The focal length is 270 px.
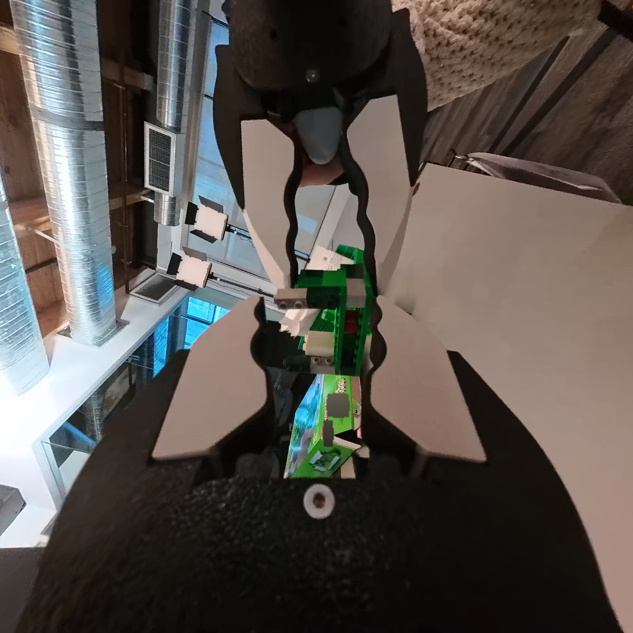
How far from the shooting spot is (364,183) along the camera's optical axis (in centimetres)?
13.2

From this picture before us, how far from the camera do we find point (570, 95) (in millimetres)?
1270

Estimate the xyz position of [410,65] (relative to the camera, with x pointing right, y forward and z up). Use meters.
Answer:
(0.042, 0.120, 0.113)

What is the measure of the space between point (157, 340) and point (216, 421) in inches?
202.82

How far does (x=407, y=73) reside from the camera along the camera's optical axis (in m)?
0.120

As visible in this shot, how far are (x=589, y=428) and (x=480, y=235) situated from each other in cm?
27.1

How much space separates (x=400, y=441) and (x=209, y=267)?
2.196 meters

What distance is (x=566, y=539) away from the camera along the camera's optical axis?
1.89 inches

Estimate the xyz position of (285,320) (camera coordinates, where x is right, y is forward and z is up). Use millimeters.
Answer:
(-85, 714, -12)

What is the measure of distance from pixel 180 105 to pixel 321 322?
11.625 feet

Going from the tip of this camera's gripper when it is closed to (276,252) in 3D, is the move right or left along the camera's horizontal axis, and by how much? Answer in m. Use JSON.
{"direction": "left", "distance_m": 0.021}

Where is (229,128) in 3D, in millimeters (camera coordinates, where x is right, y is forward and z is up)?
(-42, 129, 92)

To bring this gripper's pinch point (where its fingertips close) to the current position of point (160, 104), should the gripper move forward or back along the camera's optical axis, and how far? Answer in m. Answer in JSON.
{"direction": "forward", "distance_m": 2.735}

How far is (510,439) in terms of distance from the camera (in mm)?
64

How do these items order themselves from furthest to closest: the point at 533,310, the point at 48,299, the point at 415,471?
1. the point at 48,299
2. the point at 533,310
3. the point at 415,471

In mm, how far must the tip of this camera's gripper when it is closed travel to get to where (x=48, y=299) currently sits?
4251

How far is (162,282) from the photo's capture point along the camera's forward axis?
13.594 ft

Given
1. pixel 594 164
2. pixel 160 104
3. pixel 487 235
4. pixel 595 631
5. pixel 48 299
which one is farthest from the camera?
pixel 48 299

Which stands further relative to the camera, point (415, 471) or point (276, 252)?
point (276, 252)

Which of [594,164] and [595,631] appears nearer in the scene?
[595,631]

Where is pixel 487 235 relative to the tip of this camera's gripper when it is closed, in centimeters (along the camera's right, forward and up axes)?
(23.1, 21.5, 10.1)

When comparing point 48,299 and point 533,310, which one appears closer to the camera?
point 533,310

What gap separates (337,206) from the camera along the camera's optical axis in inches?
160.74

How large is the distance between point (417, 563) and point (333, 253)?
0.768 meters

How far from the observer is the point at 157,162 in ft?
10.076

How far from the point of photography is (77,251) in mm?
2331
